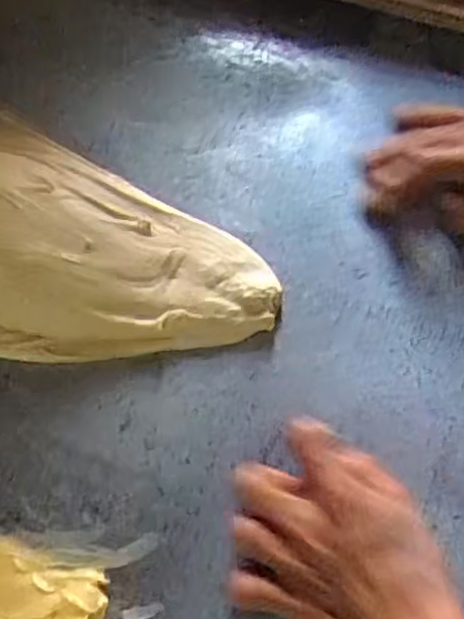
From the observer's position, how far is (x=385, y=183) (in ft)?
1.55

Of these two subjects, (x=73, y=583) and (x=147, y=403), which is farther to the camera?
(x=147, y=403)

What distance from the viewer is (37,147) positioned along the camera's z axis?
1.674 ft

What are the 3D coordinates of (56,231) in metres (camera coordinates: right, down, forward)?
(-0.108, -0.048, 0.452)

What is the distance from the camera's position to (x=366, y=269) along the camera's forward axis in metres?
0.47

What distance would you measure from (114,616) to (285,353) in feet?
0.60

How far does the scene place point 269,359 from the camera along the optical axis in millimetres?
457

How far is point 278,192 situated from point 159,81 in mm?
130

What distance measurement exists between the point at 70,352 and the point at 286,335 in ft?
0.45

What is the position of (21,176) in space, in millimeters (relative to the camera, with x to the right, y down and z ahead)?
(-135, -86, 473)

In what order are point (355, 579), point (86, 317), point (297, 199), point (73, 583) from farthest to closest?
point (297, 199) > point (86, 317) > point (73, 583) > point (355, 579)

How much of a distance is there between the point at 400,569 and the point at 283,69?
0.36 metres

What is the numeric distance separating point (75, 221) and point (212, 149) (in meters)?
0.12

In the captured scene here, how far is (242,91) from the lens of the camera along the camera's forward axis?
1.747ft

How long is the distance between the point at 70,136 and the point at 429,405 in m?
0.31

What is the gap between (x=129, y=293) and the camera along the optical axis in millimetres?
451

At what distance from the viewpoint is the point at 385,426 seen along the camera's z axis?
442 millimetres

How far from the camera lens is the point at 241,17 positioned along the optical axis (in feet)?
1.91

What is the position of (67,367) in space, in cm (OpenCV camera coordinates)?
(-10.2, 3.6, 45.5)

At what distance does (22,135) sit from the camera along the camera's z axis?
20.63 inches

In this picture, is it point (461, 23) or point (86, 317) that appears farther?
point (461, 23)

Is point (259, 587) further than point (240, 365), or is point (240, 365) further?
point (240, 365)

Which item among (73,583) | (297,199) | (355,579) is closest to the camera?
(355,579)
